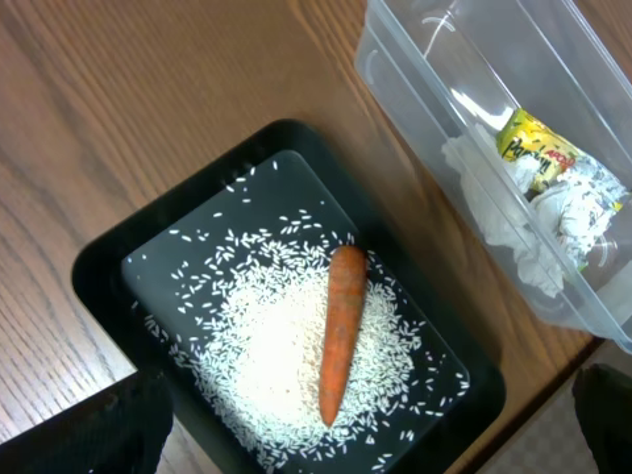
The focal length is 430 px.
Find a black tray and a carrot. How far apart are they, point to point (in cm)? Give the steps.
Black tray: pixel (316, 183), depth ≈ 34.1 cm
Carrot: pixel (348, 265), depth ≈ 31.4 cm
Offset in the image plane ≈ 6.8 cm
Depth offset = 34.1 - 31.4 = 2.7 cm
Total distance = sqrt(offset in the image plane^2 + depth offset^2) = sqrt(6.8^2 + 2.7^2) = 7.3 cm
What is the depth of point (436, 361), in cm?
34.7
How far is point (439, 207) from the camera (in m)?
0.37
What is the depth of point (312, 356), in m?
0.32
